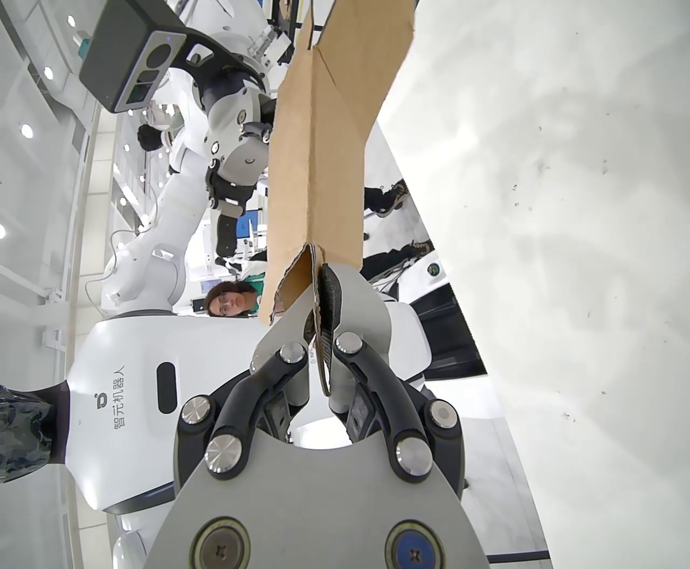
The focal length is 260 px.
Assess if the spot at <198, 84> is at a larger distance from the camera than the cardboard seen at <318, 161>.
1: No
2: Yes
2
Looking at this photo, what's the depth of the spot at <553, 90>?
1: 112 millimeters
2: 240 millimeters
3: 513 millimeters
2
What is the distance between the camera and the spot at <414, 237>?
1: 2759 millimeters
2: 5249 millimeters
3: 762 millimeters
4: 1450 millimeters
4
